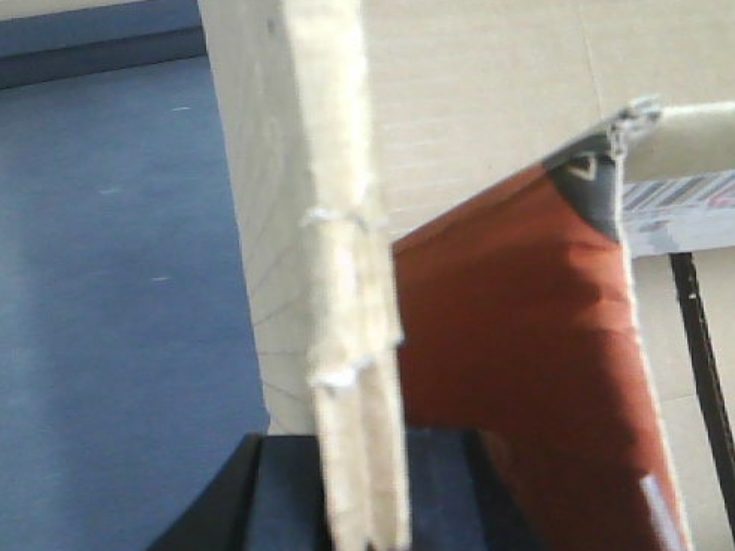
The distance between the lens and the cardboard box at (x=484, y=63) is 297mm.
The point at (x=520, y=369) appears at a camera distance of 151mm.
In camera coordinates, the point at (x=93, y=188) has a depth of 670mm.
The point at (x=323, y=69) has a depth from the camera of 84mm.
